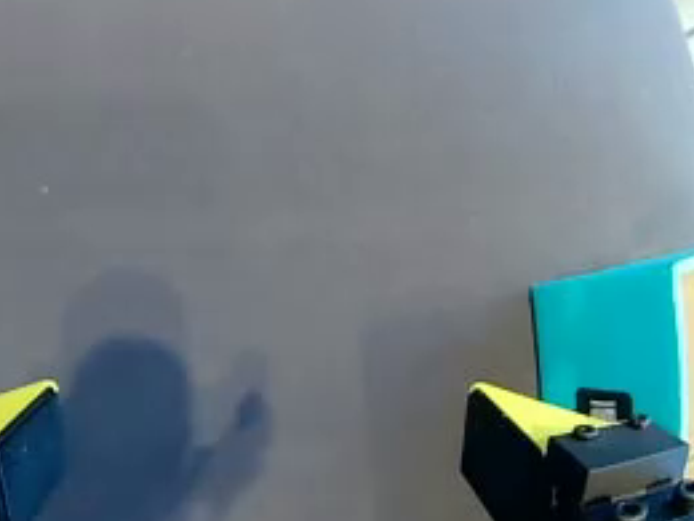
distance camera the point at (x=20, y=4)
1) 20.3cm
2) 13.5cm
3) 30.6cm
=> 3
Find the depth of the point at (x=513, y=375).
1) 27.9cm
2) 41.3cm
3) 61.0cm
=> 2
Let me know the depth of the point at (x=342, y=281).
1) 12.8cm
2) 7.5cm
3) 37.0cm
4) 21.8cm
=> 3
